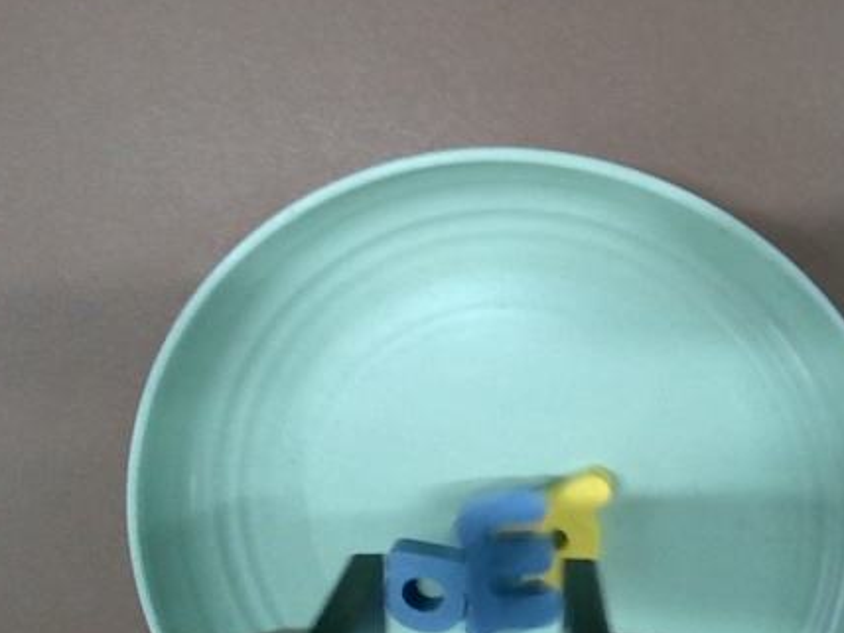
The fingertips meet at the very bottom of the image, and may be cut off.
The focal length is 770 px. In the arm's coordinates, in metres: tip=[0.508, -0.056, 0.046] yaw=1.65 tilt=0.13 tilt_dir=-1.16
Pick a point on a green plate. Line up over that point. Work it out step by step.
Green plate: at (458, 320)
Where the gripper would land: (497, 554)
Error right in the image ≈ -0.010 m
Error up in the image ≈ 0.060 m
Image right, in the arm's axes = (cos(yaw), sin(yaw)) = (cos(1.65), sin(1.65)) = (-0.079, 0.997)
Image up, in the arm's axes = (-sin(yaw), cos(yaw)) = (-0.997, -0.079)
Move = error right * image right + error up * image up = -0.010 * (-0.079, 0.997) + 0.060 * (-0.997, -0.079) = (-0.059, -0.015) m
Target = tip + move = (0.508, -0.056) + (-0.059, -0.015) = (0.449, -0.071) m
Length of the move = sqrt((-0.059)^2 + (-0.015)^2) = 0.061 m
Lined up before the move (within 0.02 m)? 0.061 >= 0.02, so no
